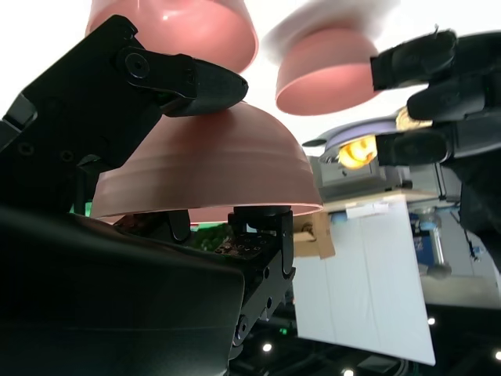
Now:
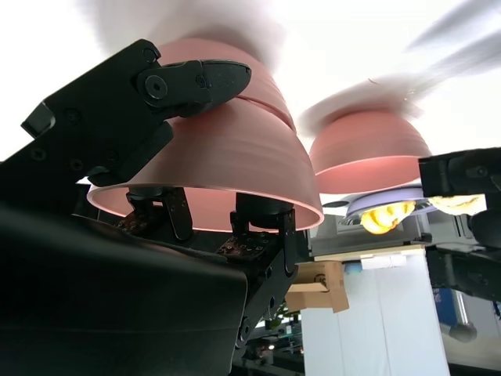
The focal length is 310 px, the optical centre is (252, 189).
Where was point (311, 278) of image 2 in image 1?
[299, 228]
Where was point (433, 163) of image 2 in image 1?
[380, 58]
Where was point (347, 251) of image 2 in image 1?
[332, 200]
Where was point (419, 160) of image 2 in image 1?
[371, 60]
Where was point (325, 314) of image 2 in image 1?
[313, 261]
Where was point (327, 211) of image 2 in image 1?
[308, 152]
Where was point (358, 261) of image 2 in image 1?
[344, 211]
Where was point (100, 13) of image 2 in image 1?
out of view
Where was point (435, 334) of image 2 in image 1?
[414, 273]
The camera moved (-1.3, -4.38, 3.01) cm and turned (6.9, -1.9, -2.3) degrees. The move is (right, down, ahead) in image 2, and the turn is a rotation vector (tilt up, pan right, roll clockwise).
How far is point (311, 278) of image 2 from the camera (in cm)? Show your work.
In image 1: (299, 228)
Lens distortion: small
With the camera's turn undone = (299, 228) rotated by (-6.9, 1.9, 2.3) degrees = (308, 269)
Disparity in y = 269 − 278 = -9 px, too small to triangulate
Depth by eye ≈ 184.6 cm
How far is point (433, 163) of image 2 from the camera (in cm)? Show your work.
In image 1: (380, 58)
Lens distortion: small
With the camera's turn undone = (380, 58) rotated by (-6.9, 1.9, 2.3) degrees = (391, 104)
Disparity in y = 104 − 163 = -59 px
Pixels from centre = 104 − 189 = -85 px
Depth = (focal length × move down − pixels from centre × move ahead) / disparity = (310 × (-4.38) − (-85) × 3.01) / (-59) = (-1357.8 − (-255.85)) / (-59) = -1101.95 / (-59) = 18.7 cm
